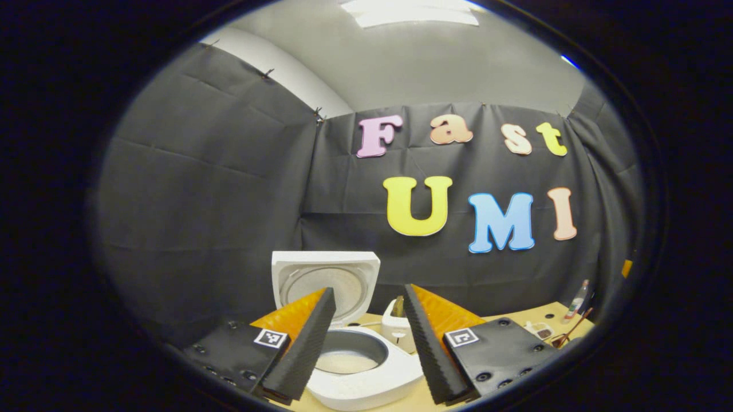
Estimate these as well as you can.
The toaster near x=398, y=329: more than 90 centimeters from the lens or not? No.
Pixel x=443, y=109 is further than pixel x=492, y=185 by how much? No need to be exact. 20 centimeters.
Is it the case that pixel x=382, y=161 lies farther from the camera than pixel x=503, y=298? Yes.
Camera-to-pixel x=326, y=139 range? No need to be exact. 127 centimeters.
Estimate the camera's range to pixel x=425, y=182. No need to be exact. 90 centimeters.
